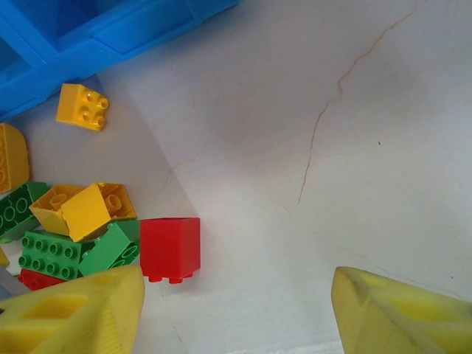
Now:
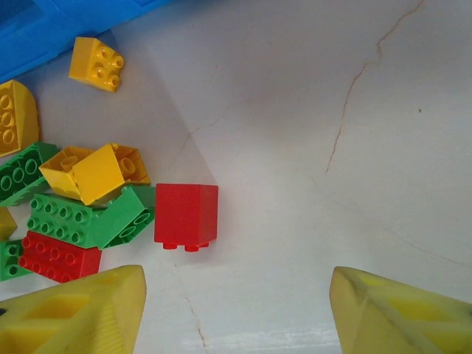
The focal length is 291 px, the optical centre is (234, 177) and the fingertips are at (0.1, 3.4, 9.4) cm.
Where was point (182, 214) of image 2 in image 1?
[165, 248]
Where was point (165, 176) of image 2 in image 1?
[150, 210]
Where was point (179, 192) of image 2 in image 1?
[162, 226]
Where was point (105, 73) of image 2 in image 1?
[91, 115]
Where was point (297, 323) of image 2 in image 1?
[280, 347]
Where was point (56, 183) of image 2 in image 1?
[46, 221]
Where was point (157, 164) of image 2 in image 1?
[142, 198]
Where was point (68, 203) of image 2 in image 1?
[57, 240]
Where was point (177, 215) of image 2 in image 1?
[160, 249]
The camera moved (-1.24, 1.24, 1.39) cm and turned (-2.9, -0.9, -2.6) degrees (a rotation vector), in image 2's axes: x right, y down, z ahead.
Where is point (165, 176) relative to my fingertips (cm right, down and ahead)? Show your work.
Same point in image 1: (150, 210)
Lens distortion: small
With the camera's turn undone = (150, 210) rotated by (2.9, 0.9, 2.6) degrees = (154, 191)
Shift in y = 191 − 176 = 15 px
Pixels from centre = 191 − 177 = 14 px
Depth = (focal length × move down − pixels from centre × move ahead) / shift = (291 × 1.24 − 14 × 1.39) / 15 = (360.84 − 19.46) / 15 = 341.38 / 15 = 22.8 cm
Right of the camera = (x − centre x) × depth / focal length = (165 − 234) × 22.8 / 291 = -5.4 cm
Down from the camera = (y − centre y) × depth / focal length = (176 − 177) × 22.8 / 291 = -0.1 cm
Offset = (right, down, depth) − fingertips = (-5.4, -0.1, 22.8) − (0.1, 3.4, 9.4) = (-5.5, -3.5, 13.4) cm
Between the fingers? no
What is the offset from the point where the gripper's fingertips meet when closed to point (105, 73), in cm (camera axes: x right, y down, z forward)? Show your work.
Same point in image 1: (91, 115)
Lens distortion: small
With the camera's turn undone = (91, 115) rotated by (2.9, 0.9, 2.6) degrees = (98, 94)
Shift in y = 94 − 73 = 21 px
Pixels from centre = 94 − 177 = -83 px
Depth = (focal length × move down − pixels from centre × move ahead) / shift = (291 × 1.24 − (-83) × 1.39) / 21 = (360.84 − (-115.37)) / 21 = 476.21 / 21 = 22.7 cm
Right of the camera ≈ -10.2 cm
Down from the camera ≈ -8.2 cm
Offset = (right, down, depth) − fingertips = (-10.2, -8.2, 22.7) − (0.1, 3.4, 9.4) = (-10.3, -11.6, 13.3) cm
Between the fingers? no
